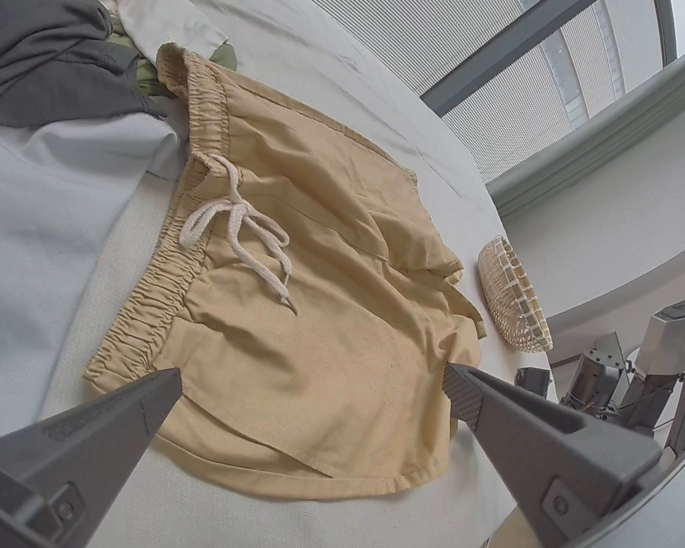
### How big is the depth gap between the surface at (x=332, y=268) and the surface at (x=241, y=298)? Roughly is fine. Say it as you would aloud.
Seven centimetres.

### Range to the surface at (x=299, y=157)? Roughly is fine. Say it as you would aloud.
Twenty centimetres.

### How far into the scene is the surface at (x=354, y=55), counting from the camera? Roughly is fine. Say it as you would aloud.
Sixty-seven centimetres.

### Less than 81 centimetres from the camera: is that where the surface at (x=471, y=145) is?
No.

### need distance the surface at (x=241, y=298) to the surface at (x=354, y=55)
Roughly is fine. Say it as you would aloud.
Eighty-one centimetres.

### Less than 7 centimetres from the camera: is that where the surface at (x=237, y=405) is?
No.

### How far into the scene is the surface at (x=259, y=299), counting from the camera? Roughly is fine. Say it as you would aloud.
Twenty centimetres.

